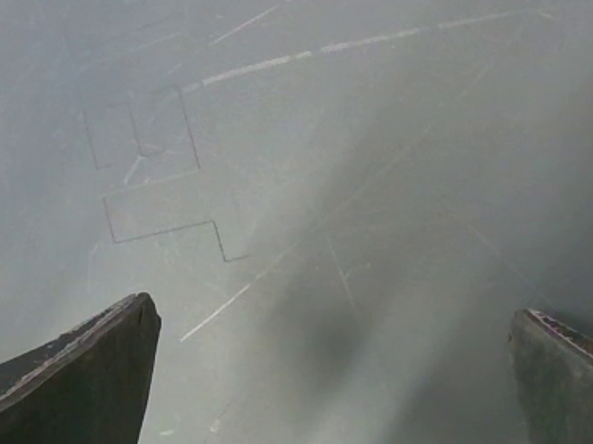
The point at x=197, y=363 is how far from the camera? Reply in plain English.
Somewhere near 18.8 cm.

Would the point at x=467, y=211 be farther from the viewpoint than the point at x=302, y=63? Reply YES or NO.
NO.

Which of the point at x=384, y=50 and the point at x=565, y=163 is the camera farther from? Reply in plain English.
the point at x=384, y=50

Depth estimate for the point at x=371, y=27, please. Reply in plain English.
It's about 17.3 cm away.

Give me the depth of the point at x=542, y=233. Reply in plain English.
The point at x=542, y=233 sits about 14.8 cm away.

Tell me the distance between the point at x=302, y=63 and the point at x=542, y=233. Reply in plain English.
approx 8.2 cm

